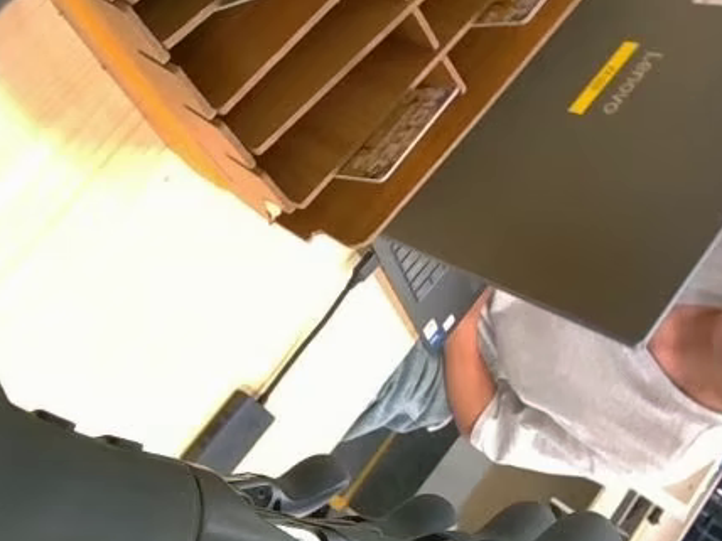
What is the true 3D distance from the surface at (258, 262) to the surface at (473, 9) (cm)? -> 23.5 centimeters
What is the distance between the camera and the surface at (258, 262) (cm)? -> 51.2 centimeters
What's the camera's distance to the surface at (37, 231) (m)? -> 0.381 meters
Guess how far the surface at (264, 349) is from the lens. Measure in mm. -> 557 millimeters
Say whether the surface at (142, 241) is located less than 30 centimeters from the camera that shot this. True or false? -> false
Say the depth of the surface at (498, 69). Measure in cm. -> 36.4 centimeters
